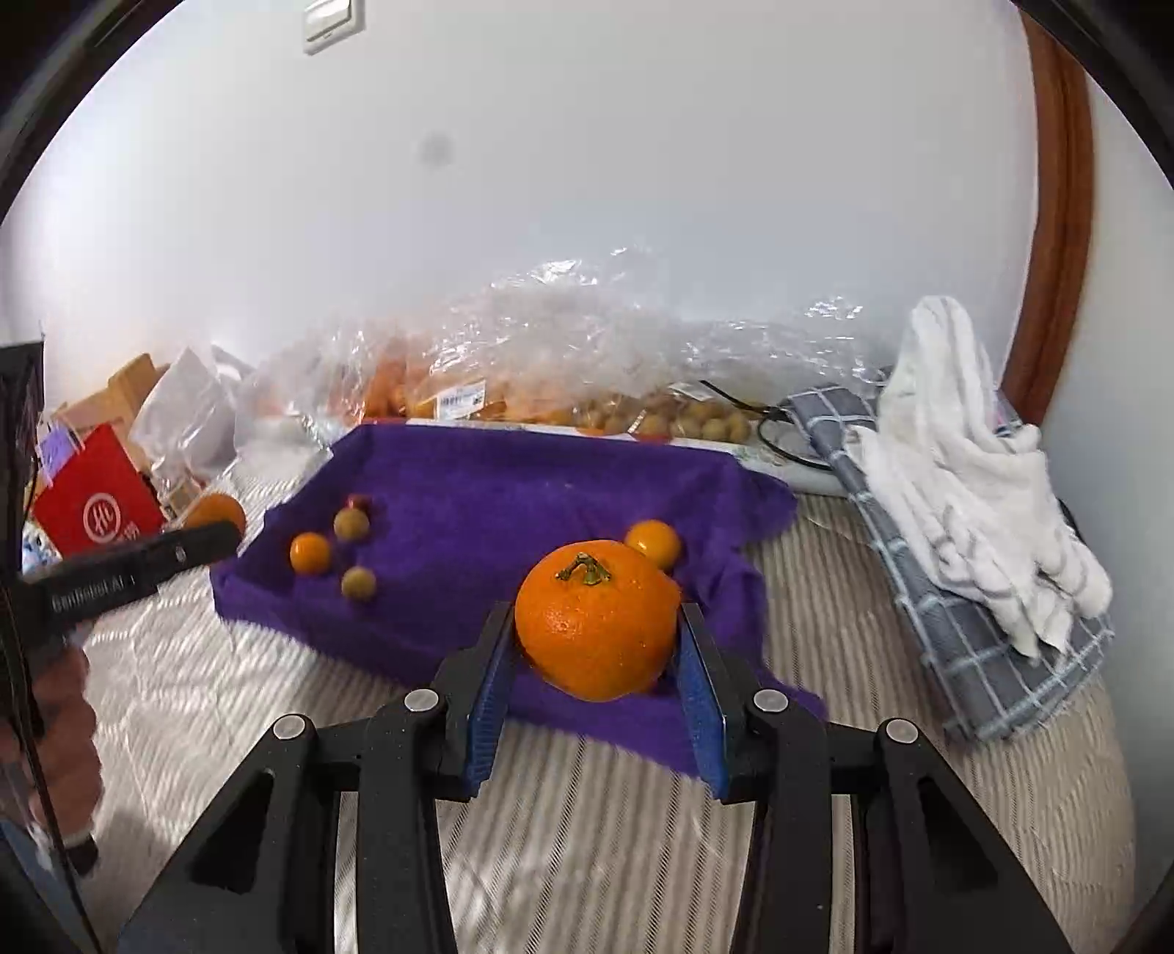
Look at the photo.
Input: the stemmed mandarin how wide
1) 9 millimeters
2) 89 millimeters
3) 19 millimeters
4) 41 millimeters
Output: 4
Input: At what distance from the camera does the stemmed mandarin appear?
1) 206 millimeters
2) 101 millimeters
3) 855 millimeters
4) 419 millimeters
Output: 2
